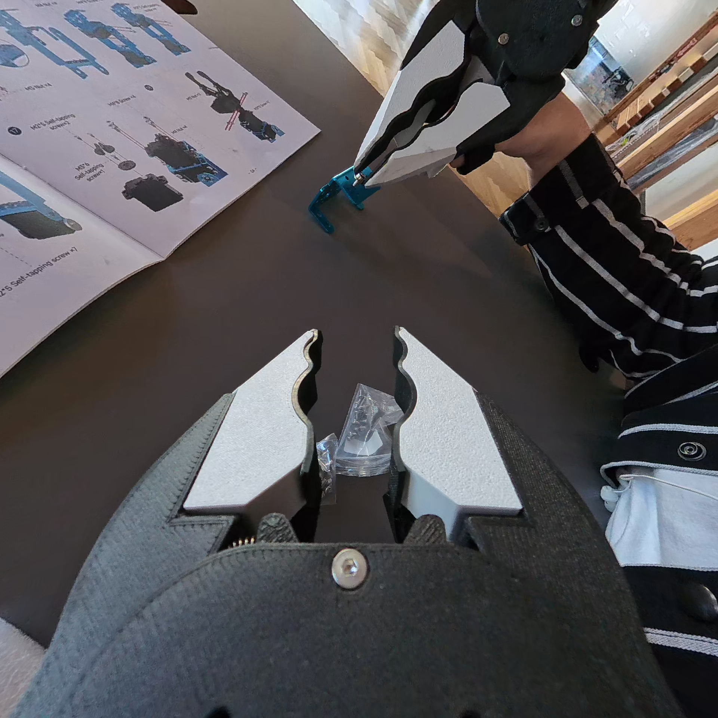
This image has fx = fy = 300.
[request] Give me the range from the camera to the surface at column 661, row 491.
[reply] 22.6 cm
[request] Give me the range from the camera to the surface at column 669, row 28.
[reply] 412.9 cm
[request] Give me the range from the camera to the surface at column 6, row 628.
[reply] 9.9 cm
